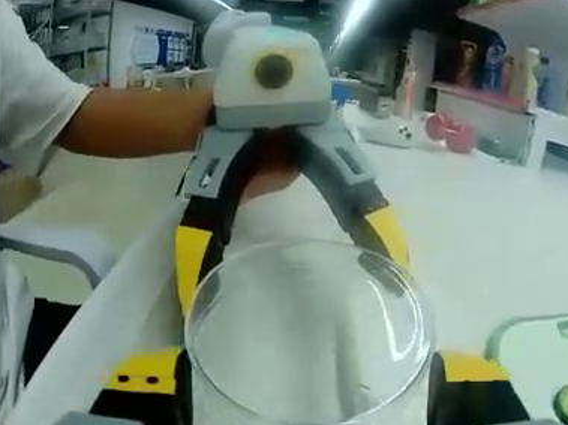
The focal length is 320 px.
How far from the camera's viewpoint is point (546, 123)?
58.5 centimetres

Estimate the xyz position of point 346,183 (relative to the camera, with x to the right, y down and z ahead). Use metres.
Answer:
(0.037, -0.017, 0.182)

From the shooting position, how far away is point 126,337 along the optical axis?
169mm

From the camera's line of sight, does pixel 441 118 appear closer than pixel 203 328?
No

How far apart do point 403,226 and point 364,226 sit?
0.554 feet

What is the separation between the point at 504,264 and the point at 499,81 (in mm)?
882

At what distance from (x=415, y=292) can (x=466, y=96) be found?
3.559 feet

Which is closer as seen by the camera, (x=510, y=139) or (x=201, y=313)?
(x=201, y=313)

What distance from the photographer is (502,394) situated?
62mm

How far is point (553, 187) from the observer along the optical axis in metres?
0.502

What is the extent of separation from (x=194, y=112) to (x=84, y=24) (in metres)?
5.020

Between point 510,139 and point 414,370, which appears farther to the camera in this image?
point 510,139

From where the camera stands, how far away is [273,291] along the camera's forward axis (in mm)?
152

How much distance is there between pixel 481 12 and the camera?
2.868 ft

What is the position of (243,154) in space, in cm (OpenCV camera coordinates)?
(-2.6, -3.7, 20.0)

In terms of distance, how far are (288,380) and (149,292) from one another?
5.22 inches

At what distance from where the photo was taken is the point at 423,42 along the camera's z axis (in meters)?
5.265

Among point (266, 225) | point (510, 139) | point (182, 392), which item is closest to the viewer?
point (182, 392)

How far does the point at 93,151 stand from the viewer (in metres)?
0.324

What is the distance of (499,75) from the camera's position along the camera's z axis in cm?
79.2

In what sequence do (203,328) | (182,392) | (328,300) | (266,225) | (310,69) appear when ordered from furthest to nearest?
(266,225), (310,69), (328,300), (203,328), (182,392)

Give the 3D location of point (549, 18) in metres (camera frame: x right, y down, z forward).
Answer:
(0.821, -0.617, 0.584)

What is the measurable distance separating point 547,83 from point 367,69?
5650 millimetres
